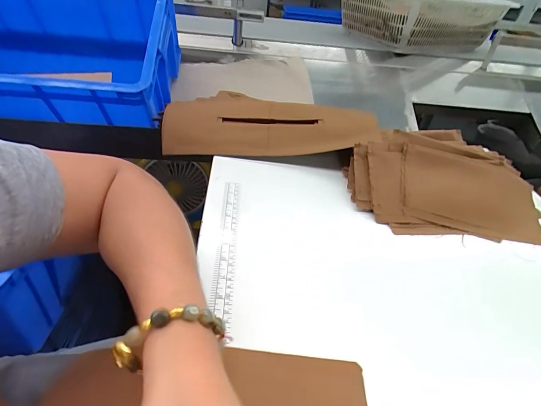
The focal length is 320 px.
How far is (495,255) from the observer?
0.423 meters

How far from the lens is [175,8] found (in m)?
0.792

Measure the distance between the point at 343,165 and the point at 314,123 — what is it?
92 millimetres

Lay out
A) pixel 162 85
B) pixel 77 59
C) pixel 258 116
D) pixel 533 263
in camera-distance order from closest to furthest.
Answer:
pixel 533 263 → pixel 258 116 → pixel 162 85 → pixel 77 59

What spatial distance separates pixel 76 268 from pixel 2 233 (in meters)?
0.521

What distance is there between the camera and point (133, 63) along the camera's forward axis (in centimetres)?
75.3

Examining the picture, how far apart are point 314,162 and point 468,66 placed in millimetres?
763

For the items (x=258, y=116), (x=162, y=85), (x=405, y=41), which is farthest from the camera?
(x=405, y=41)

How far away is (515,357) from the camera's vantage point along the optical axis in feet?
1.368

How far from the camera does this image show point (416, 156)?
0.470 metres

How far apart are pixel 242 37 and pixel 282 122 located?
1.505 feet

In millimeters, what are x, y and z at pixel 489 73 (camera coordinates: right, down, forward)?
(627, -372, 946)

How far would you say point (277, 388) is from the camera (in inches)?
9.88

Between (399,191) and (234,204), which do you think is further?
(234,204)

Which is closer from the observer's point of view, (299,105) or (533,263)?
(533,263)

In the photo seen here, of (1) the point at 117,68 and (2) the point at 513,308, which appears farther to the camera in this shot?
(1) the point at 117,68

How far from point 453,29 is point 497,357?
2.843 feet

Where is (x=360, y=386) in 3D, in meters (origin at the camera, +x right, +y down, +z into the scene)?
(0.075, 0.154, 0.261)

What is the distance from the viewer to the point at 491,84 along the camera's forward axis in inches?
37.10

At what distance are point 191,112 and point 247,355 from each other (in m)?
0.424

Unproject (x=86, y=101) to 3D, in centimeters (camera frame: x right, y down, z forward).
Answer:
(-31.0, -17.1, 53.5)

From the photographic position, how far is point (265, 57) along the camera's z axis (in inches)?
34.24

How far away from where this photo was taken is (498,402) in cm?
41.9
